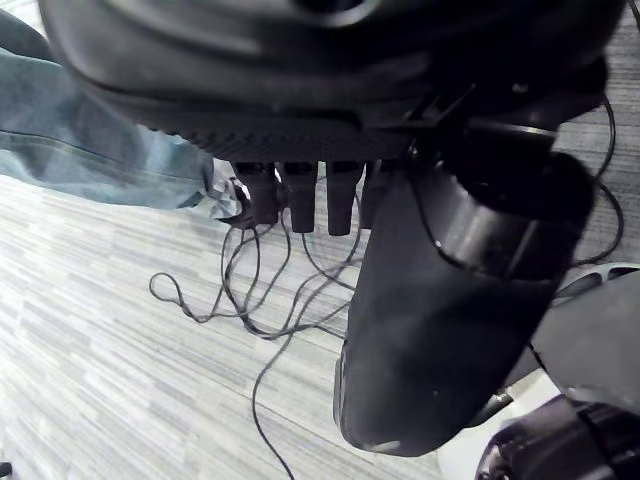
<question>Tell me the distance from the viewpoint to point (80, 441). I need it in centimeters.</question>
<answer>102.9cm.</answer>
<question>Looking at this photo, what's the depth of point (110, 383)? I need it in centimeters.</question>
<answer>98.1cm.</answer>
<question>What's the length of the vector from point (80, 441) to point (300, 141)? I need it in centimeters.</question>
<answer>146.4cm.</answer>
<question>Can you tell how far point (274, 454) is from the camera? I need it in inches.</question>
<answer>29.1in.</answer>
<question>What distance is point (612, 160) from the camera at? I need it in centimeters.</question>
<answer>50.7cm.</answer>
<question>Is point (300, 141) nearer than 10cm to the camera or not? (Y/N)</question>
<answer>Y.</answer>
